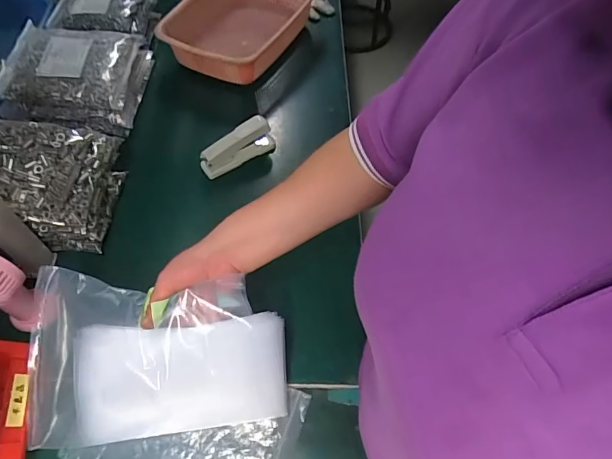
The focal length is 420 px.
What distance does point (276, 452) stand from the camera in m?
0.451

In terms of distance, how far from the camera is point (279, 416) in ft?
1.498

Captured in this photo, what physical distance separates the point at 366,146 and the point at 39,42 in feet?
2.258

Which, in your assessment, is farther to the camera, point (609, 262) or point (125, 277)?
point (125, 277)

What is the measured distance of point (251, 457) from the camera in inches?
17.63

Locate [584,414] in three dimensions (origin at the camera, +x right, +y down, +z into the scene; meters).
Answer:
(0.108, 0.073, 0.173)

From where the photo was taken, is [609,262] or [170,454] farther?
[170,454]

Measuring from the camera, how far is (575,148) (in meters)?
0.195

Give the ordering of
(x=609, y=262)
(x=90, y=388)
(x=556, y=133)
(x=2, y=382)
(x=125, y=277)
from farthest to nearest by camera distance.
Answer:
(x=125, y=277) → (x=2, y=382) → (x=90, y=388) → (x=556, y=133) → (x=609, y=262)

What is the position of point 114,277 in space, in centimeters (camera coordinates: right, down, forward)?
(-37.8, 9.4, 80.1)

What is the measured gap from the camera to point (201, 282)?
0.407 meters

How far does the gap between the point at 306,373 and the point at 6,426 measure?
0.328 m

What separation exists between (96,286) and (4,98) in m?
0.464

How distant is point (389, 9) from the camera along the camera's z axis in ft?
6.854

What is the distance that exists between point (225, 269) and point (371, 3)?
7.742ft

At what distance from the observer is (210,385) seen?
0.432m

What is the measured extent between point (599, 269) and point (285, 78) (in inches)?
29.04

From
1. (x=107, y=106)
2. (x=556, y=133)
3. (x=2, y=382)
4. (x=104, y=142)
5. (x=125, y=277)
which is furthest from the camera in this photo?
(x=125, y=277)

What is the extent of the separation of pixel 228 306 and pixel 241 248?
2.35 inches

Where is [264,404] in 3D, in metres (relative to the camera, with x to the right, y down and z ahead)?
(-0.046, 0.190, 0.449)

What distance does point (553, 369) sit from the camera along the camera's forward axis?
0.183 m

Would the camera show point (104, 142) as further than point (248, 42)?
No

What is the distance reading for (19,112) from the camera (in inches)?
27.57
